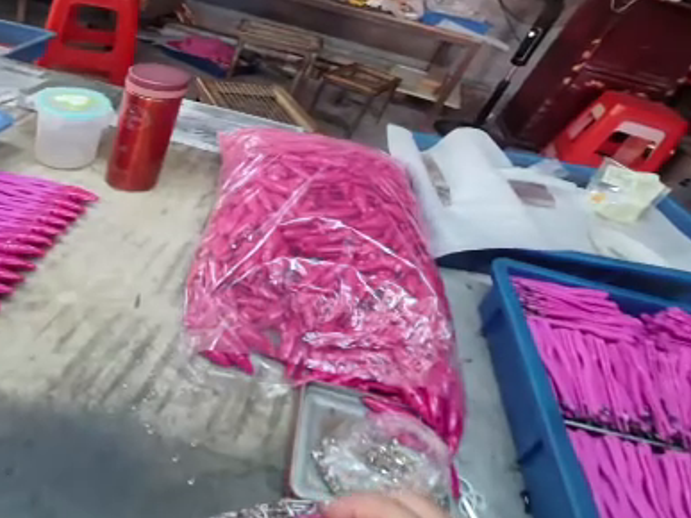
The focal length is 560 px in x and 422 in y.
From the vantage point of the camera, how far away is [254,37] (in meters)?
1.941

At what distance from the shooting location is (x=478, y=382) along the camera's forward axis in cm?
58.4

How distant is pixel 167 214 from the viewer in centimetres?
61.6

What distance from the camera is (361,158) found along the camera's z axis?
0.625 meters

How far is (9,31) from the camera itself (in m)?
1.129

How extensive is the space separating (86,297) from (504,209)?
48.3 cm

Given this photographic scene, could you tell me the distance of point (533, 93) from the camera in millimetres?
2853

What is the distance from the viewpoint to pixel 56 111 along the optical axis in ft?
1.812

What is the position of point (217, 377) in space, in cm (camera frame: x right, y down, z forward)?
(-10.0, 11.4, 48.3)

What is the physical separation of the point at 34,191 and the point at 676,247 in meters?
0.854

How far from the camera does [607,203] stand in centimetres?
90.9

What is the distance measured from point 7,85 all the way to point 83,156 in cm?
26.0

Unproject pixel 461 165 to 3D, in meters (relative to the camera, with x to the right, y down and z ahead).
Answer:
(0.158, -0.165, 0.756)

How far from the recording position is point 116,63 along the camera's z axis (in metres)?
2.119

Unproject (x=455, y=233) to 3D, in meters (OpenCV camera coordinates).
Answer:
(0.120, -0.040, 0.643)
